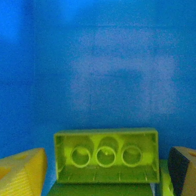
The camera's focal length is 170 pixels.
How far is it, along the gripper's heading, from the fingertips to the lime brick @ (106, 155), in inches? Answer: 0.6 in from the fingertips.
